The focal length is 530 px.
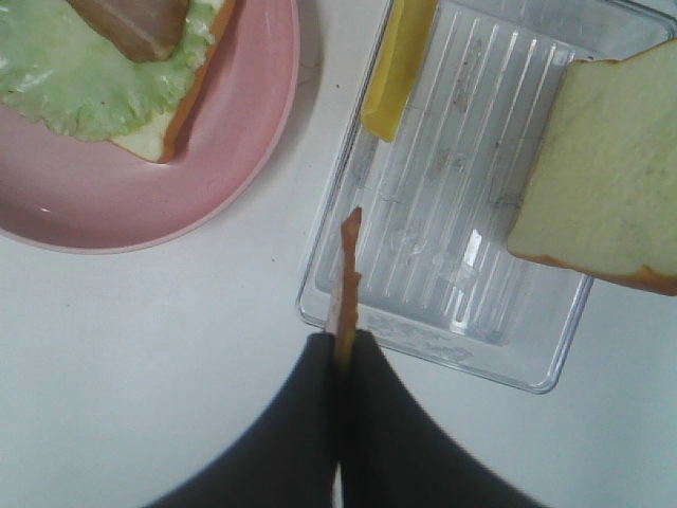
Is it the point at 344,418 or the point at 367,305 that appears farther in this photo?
the point at 367,305

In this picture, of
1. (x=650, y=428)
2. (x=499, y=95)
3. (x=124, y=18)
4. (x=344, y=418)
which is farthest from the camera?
(x=650, y=428)

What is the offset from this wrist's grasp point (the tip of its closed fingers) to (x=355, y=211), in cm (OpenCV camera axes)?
(0.9, -4.5, 17.3)

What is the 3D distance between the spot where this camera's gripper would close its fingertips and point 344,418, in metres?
0.016

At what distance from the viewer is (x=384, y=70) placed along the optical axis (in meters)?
0.216

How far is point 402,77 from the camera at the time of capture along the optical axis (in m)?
0.280

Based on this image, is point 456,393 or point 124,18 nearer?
point 124,18

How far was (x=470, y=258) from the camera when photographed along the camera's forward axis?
0.989ft

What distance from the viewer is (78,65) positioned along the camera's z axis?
0.253 metres

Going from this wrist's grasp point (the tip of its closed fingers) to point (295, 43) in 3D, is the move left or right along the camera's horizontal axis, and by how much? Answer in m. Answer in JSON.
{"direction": "left", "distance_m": 0.021}

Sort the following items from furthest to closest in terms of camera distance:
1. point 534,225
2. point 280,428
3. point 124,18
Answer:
1. point 534,225
2. point 124,18
3. point 280,428

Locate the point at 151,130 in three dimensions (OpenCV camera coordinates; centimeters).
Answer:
(-9.2, -5.1, 26.0)

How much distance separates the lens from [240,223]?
0.963 feet

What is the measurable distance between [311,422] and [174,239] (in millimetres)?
201

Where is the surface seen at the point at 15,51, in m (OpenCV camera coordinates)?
(-0.152, -0.086, 0.251)

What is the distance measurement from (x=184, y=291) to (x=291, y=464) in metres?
0.241

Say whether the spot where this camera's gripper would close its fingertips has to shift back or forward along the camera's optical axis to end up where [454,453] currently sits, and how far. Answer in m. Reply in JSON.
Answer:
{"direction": "back", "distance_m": 0.047}

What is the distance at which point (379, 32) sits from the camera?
0.282m

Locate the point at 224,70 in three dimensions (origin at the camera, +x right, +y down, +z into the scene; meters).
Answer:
(-0.060, -0.086, 0.279)

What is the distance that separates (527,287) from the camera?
305 mm

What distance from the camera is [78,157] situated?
28.1 cm

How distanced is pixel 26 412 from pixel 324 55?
25.8 centimetres

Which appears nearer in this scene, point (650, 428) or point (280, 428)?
point (280, 428)

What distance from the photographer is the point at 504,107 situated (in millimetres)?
293

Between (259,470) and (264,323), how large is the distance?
237mm

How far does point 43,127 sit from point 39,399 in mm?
150

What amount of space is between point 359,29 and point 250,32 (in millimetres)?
58
